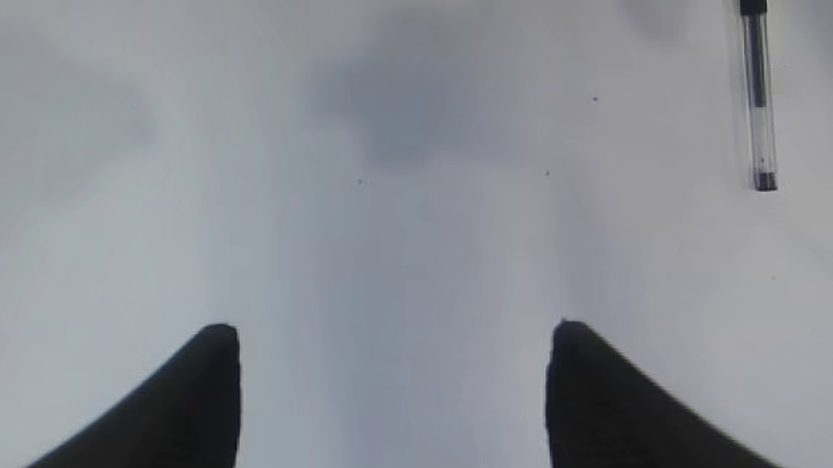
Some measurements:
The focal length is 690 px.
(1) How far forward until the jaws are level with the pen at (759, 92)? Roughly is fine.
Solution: 9 in or so.
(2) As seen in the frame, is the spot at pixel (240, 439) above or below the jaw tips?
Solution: The spot at pixel (240, 439) appears below the jaw tips in the frame.
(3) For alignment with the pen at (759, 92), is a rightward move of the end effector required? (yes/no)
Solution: Yes
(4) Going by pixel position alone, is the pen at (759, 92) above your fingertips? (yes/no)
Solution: Yes.
